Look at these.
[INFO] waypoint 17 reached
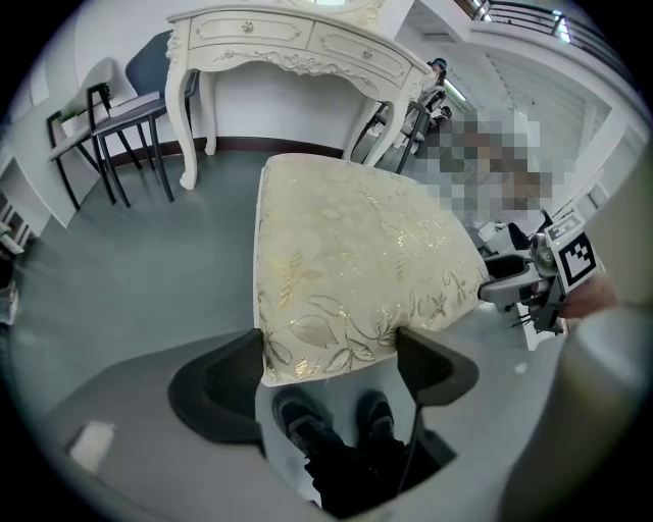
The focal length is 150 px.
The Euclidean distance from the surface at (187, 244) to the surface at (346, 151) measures 1102 millimeters.
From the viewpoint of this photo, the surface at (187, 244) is 461 millimeters away.
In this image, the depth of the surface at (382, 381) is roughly 429 millimeters.
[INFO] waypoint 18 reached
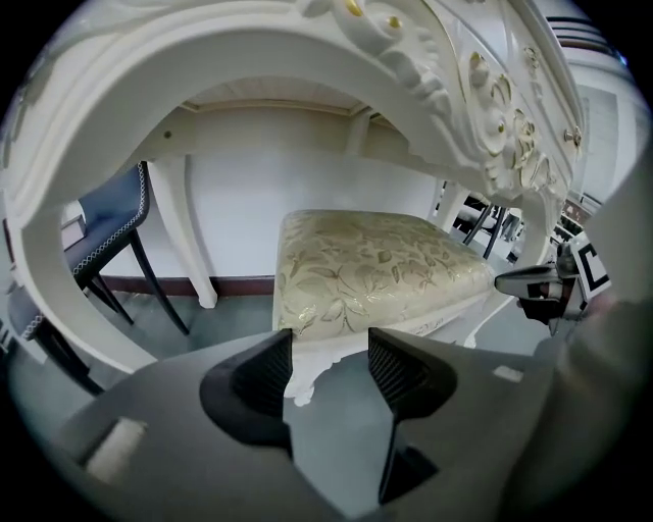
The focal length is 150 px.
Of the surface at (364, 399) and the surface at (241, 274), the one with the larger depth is the surface at (241, 274).
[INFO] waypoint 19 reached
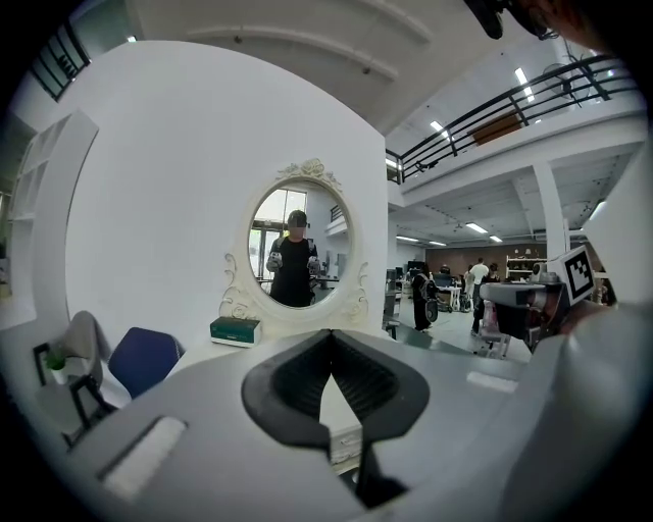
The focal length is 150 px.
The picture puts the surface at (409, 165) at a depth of 2852 millimeters.
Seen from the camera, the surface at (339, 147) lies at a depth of 685 millimeters.
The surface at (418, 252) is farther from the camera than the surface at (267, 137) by 4002 millimeters.
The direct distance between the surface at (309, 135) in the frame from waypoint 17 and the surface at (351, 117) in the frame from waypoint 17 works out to 308 millimeters.
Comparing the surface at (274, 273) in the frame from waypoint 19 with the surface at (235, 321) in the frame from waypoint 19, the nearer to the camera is the surface at (235, 321) in the frame from waypoint 19.
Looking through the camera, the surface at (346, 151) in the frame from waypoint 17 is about 972 millimeters away.
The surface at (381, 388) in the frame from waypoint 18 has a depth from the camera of 72 millimeters.
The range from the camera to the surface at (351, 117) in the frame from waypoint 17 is 816 millimeters.
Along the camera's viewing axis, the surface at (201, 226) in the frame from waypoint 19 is 482 millimeters out.
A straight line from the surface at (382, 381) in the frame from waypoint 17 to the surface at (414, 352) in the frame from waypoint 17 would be 547 millimeters long.
